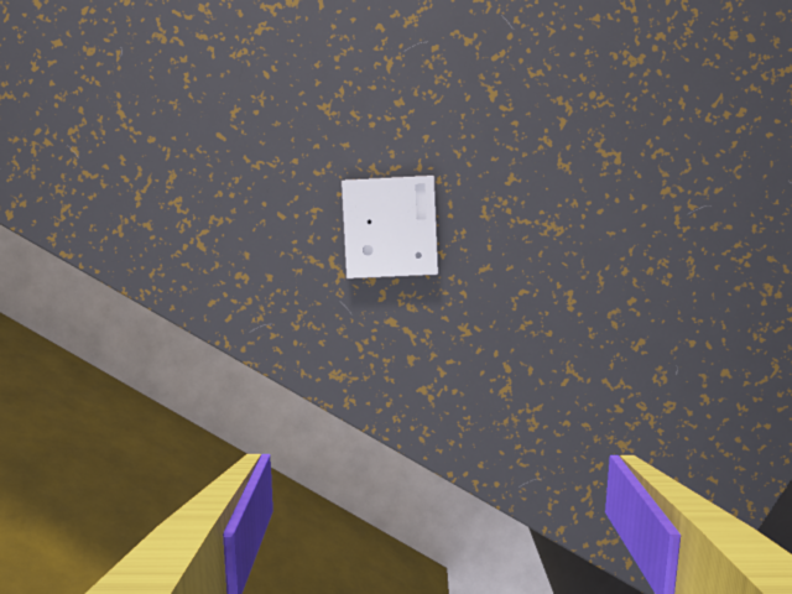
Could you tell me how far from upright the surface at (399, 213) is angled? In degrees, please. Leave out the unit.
90
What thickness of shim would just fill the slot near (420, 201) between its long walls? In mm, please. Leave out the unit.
7
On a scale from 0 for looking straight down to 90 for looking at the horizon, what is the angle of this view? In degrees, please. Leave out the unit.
5
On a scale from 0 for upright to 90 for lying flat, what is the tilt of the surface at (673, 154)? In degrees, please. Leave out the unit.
90
